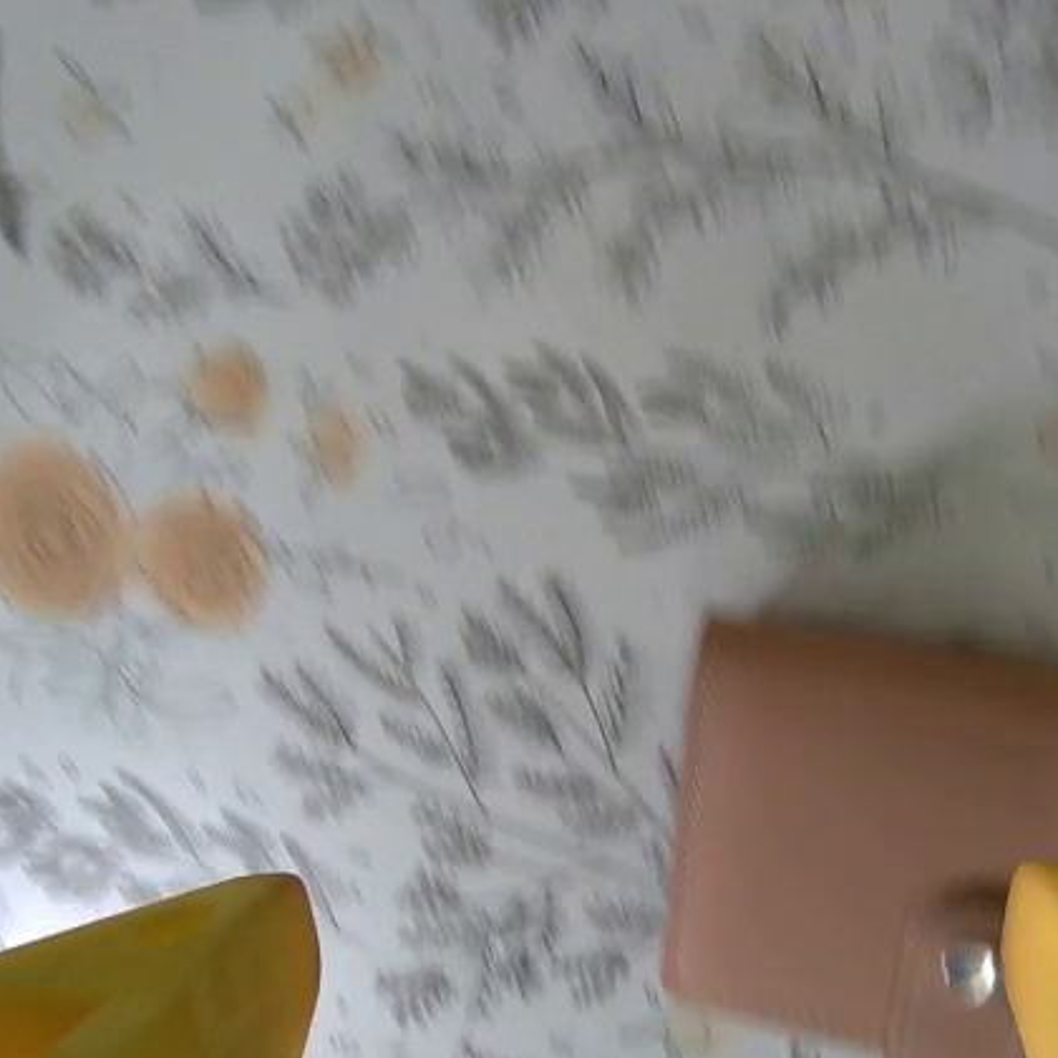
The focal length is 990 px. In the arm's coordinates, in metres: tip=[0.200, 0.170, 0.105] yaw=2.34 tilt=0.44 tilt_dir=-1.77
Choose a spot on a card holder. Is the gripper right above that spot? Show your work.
Card holder: at (993, 860)
Going straight down, the gripper lands at: (773, 716)
Error right in the picture ≈ 0.036 m
Error up in the picture ≈ -0.022 m
Picture right, in the arm's axes = (cos(yaw), sin(yaw)) = (cos(2.34), sin(2.34)) = (-0.696, 0.718)
Picture up, in the arm's axes = (-sin(yaw), cos(yaw)) = (-0.718, -0.696)
Move = error right × picture right + error up × picture up = 0.036 × (-0.696, 0.718) + (-0.022) × (-0.718, -0.696) = (-0.009, 0.041) m
New position = tip + move = (0.200, 0.170) + (-0.009, 0.041) = (0.191, 0.211) m
Distance to move = √((-0.009)² + 0.041²) = 0.042 m
Lined up (within 0.02 m)? 0.042 ≥ 0.02, so no
